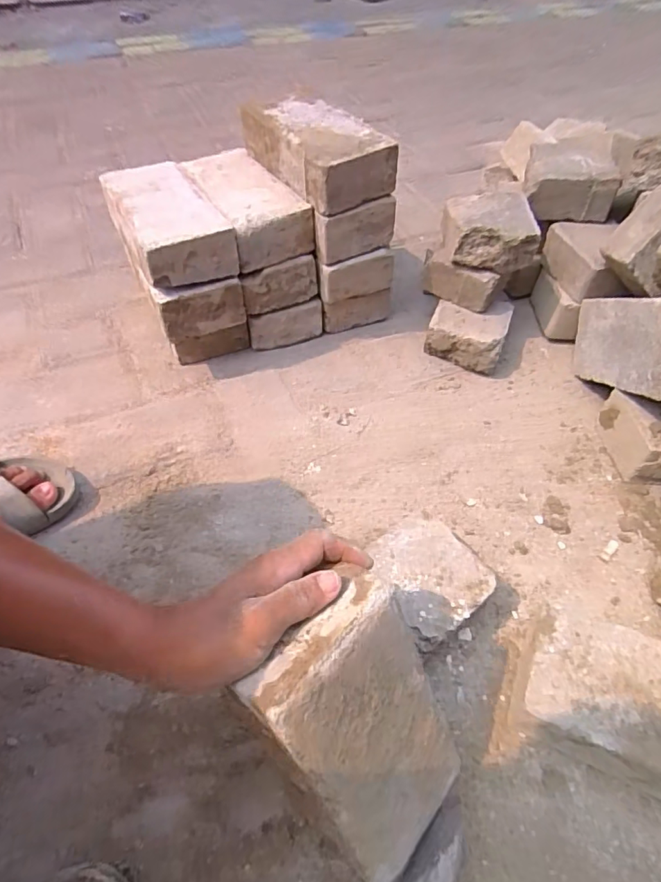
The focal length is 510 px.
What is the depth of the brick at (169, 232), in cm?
63.9
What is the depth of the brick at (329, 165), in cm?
65.0
